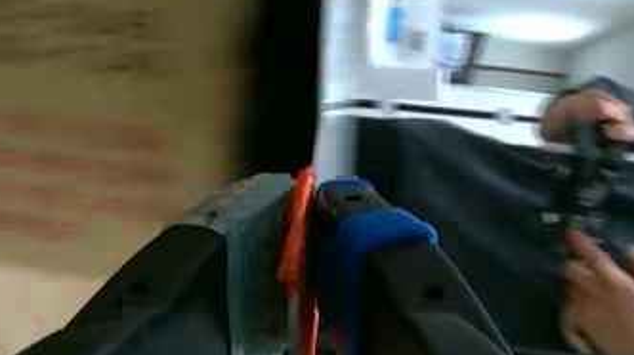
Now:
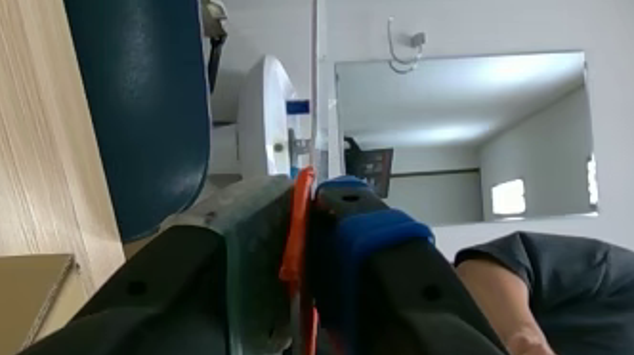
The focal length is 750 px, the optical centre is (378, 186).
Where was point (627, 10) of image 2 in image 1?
out of view
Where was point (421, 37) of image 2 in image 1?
out of view
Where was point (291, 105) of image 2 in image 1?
out of view
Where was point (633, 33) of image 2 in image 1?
out of view
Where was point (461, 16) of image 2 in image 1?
out of view
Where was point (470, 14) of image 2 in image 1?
out of view
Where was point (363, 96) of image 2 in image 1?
out of view
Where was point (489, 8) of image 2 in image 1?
out of view
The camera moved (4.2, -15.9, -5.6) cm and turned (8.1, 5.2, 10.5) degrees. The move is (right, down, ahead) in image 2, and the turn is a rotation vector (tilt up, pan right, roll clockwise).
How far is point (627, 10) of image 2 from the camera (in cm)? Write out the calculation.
In image 1: out of view, so can't triangulate
Estimated depth ≈ 274.3 cm
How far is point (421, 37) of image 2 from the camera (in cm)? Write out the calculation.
In image 1: out of view, so can't triangulate
Estimated depth ≈ 274.8 cm
